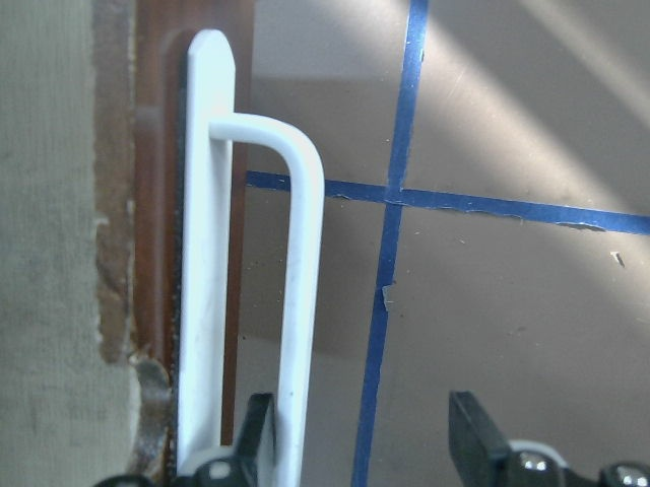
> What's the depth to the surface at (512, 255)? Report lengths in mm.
approx. 264 mm
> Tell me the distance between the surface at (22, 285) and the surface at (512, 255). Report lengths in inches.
approx. 9.1 in
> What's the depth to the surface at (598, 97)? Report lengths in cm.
approx. 24.3 cm
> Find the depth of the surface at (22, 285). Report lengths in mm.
approx. 160 mm
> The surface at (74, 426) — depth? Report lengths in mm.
approx. 167 mm
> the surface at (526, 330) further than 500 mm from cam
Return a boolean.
false
